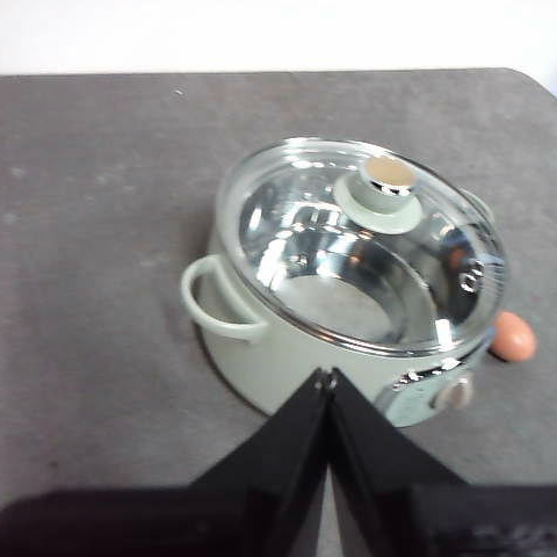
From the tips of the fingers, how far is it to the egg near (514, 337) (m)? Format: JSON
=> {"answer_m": 0.433}
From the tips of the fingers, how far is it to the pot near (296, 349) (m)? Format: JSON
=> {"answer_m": 0.220}
